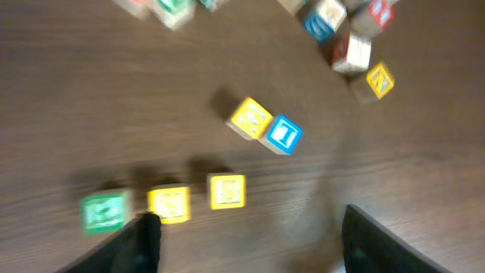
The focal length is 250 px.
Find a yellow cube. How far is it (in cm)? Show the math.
Pixel: (169, 198)
Edge pixels: (148, 205), (190, 203)
Size in pixels = sqrt((190 - 148)**2 + (205 - 203)**2) = 42 px
Physical size ~ 3.6 cm
Distance = focal length * physical size / size in pixels = 250 * 3.6 / 42 = 21.4 cm
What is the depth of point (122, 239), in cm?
7.1
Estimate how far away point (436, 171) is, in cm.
34.1
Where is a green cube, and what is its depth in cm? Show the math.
Pixel: (107, 211)
Edge pixels: (105, 191), (108, 232)
Size in pixels = sqrt((108 - 105)**2 + (232 - 191)**2) = 41 px
Physical size ~ 3.4 cm
Distance = focal length * physical size / size in pixels = 250 * 3.4 / 41 = 20.7 cm
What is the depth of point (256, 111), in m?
0.244
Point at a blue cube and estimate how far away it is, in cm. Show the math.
Pixel: (280, 139)
Edge pixels: (271, 128), (296, 146)
Size in pixels = sqrt((296 - 271)**2 + (146 - 128)**2) = 31 px
Physical size ~ 3.2 cm
Distance = focal length * physical size / size in pixels = 250 * 3.2 / 31 = 25.8 cm
